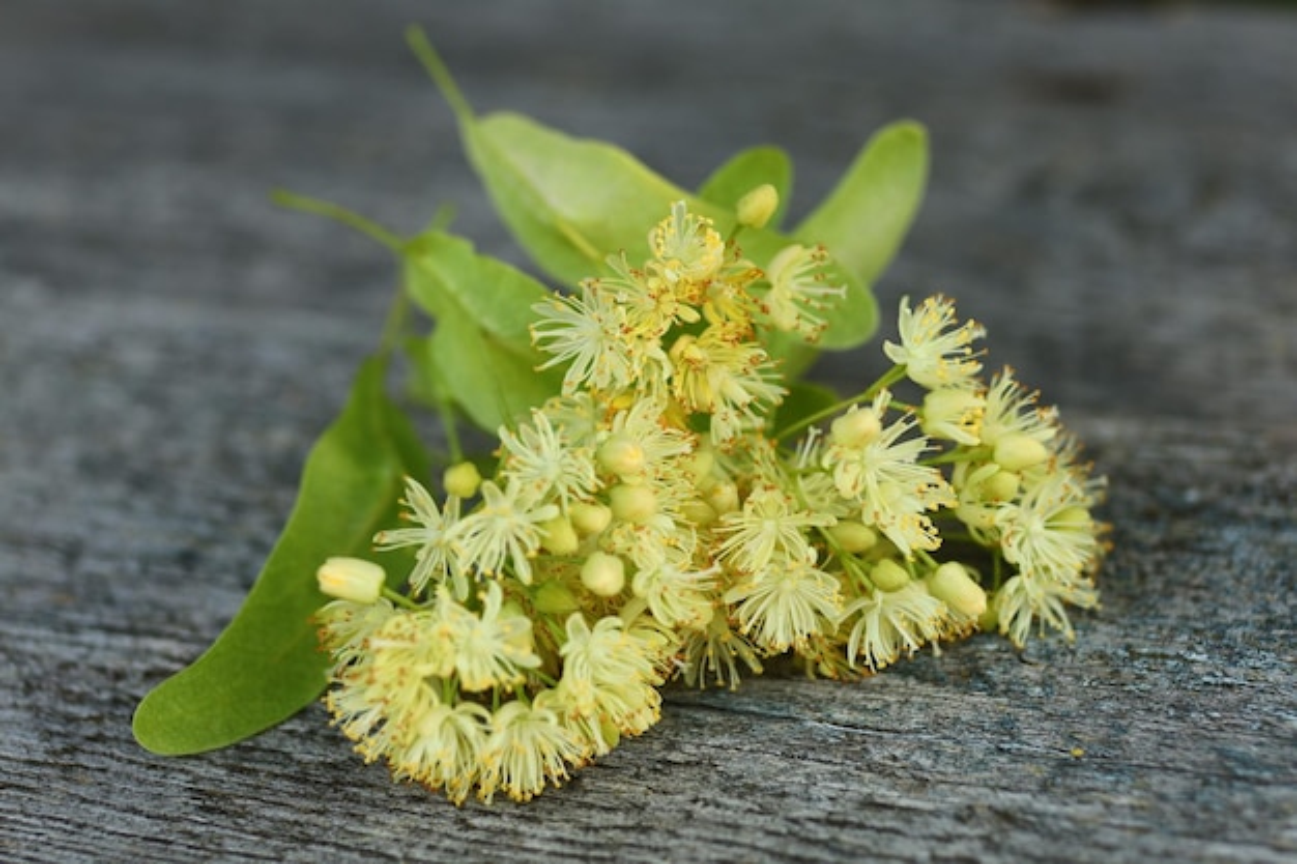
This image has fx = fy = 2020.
distance between the yellow flower at (427, 539) and the bunch of linden blossom at (699, 523) = 3.2cm
sensor-to-bunch of linden blossom at (699, 523) distance = 23.1cm
the yellow flower at (427, 539) major axis length = 1.4cm
the bunch of linden blossom at (699, 523) major axis length = 8.5cm
